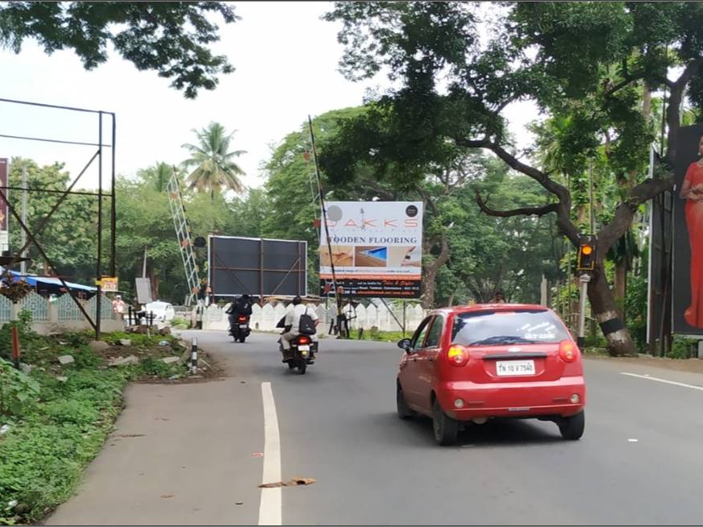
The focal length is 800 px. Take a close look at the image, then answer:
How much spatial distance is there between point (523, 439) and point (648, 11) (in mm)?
14648

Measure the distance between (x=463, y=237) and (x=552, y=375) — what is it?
4118 cm

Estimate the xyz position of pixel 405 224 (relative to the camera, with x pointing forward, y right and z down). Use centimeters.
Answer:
(3811, 258, -185)

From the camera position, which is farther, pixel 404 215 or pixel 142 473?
pixel 404 215

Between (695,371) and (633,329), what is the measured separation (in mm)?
10865

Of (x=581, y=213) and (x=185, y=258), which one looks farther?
(x=185, y=258)

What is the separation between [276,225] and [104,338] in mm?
29699

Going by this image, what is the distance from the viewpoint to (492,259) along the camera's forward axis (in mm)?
50903

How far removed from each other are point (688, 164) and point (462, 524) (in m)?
18.9

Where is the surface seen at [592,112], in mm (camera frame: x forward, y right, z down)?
(23234, 6972, -4365)

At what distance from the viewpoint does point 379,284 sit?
3854 centimetres

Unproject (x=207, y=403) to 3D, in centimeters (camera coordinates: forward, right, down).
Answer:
(1250, -224, 218)

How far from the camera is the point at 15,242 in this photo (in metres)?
51.2

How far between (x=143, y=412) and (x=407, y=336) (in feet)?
87.8

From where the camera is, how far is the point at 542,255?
178 feet

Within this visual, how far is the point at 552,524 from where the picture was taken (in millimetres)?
5470

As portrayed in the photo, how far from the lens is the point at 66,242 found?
54.7 m

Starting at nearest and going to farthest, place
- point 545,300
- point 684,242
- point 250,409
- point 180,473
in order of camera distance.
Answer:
point 180,473 < point 250,409 < point 684,242 < point 545,300

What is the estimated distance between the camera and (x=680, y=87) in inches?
870

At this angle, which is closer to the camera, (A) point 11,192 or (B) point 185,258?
(A) point 11,192

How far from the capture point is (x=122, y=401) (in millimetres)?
12430

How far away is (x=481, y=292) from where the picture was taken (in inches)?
2315

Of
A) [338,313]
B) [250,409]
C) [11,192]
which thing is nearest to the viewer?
[250,409]
